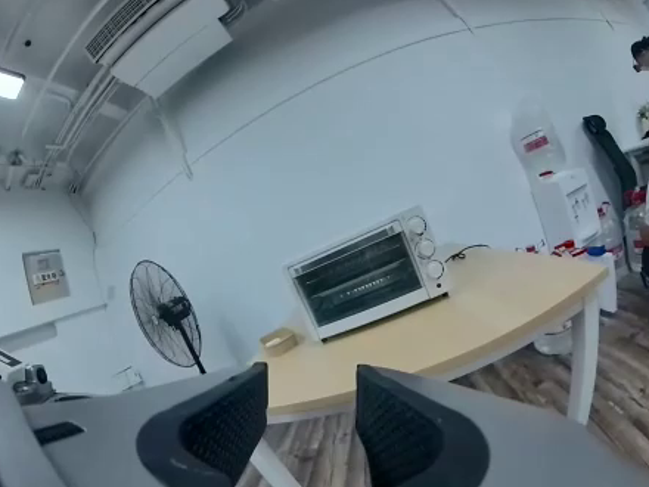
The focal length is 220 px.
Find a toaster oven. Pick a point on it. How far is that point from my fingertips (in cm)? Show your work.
Where the fingertips would meet: at (293, 360), depth ≈ 10.7 cm
Toaster oven: at (368, 273), depth ≈ 61.7 cm
Ahead = object depth - fingertip depth = 61.7 - 10.7 = 51.0 cm
Right of the fingertips ≈ 18.0 cm
Down from the fingertips ≈ -0.2 cm
Total distance = √(ahead² + right² + down²) = √(51.0² + 18.0² + (-0.2)²) = 54.1 cm
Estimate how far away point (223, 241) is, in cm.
170.1
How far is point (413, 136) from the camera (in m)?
1.28
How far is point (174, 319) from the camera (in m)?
1.36
